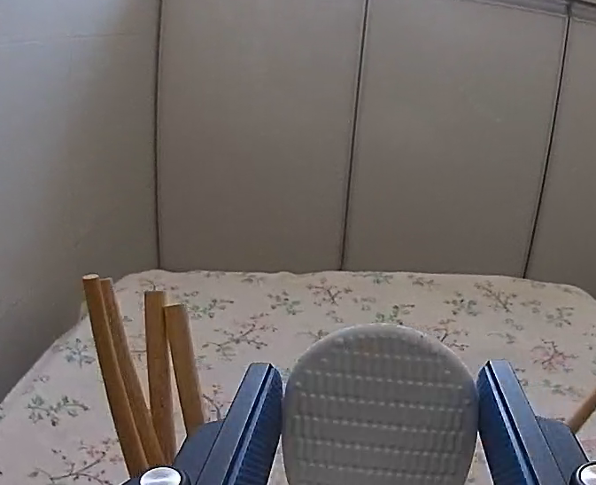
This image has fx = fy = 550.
Q1. Depth order question: does pixel x=538, y=365 come after pixel x=264, y=260 going away from the camera? Return a boolean.
A1. false

Q2. Can you tell how much farther the camera is from pixel x=177, y=156 than from pixel x=119, y=400? Round it.
A2. 96 centimeters

Q3. Camera-wise, pixel x=106, y=432 or pixel x=235, y=238, which is closer?
A3. pixel x=106, y=432

Q4. Pixel x=195, y=0 is how far from the camera? Round it.
A4. 98 centimeters

Q5. How far do you reckon pixel x=538, y=365 is from pixel x=264, y=260? Round it.
A5. 74 centimeters

